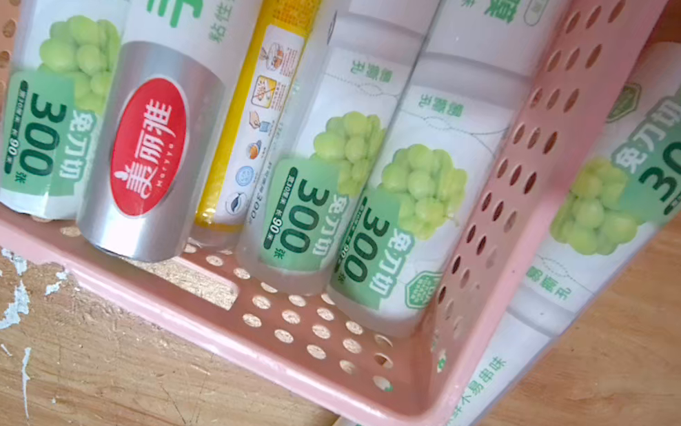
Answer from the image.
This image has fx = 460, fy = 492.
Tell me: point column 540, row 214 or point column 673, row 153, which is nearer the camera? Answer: Point column 540, row 214.
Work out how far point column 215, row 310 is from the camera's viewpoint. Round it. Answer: 8 inches.
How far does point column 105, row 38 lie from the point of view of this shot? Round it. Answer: 7 inches.
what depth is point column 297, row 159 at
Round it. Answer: 8 inches.
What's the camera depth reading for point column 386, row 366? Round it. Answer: 8 inches.
